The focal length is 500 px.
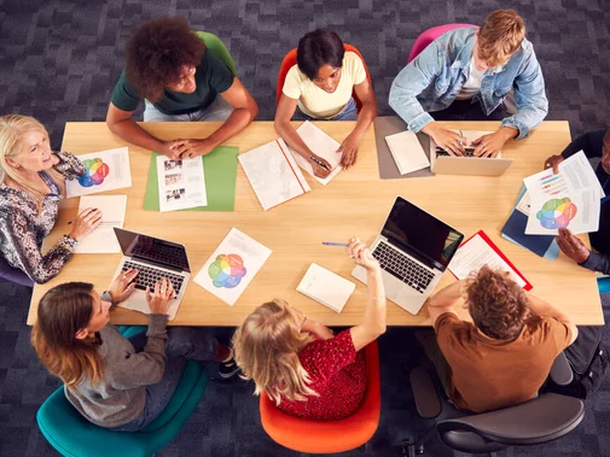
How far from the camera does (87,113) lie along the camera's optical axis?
3.38 meters

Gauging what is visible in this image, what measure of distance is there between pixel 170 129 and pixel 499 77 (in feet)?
5.02

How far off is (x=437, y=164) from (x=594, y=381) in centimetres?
115

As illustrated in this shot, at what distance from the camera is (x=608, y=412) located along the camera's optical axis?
2.53 meters

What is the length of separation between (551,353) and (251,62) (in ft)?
8.72

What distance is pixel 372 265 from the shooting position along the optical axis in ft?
5.94

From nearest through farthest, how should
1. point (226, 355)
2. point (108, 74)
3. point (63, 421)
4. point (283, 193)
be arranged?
1. point (63, 421)
2. point (283, 193)
3. point (226, 355)
4. point (108, 74)

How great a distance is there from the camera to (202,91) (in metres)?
2.39

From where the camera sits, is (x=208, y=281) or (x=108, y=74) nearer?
(x=208, y=281)

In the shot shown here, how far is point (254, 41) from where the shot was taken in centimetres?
351

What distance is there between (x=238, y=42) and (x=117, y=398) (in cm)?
255

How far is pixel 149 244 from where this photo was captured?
1989mm

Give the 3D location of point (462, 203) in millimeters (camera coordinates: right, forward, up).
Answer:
(665, 2083, 108)

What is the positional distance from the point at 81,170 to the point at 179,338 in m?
0.84

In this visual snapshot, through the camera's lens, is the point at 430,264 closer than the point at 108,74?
Yes

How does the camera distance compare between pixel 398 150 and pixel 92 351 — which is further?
pixel 398 150

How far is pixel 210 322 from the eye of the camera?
195 centimetres

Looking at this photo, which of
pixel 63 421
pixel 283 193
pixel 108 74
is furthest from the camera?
pixel 108 74

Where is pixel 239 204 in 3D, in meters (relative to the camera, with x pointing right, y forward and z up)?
(-0.28, 2.13, 0.10)

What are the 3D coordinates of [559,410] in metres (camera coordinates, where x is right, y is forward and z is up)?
(0.87, 1.67, -0.62)

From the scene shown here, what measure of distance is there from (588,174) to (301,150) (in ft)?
3.88

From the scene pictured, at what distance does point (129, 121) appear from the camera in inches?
89.7

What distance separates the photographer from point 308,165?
2191 mm
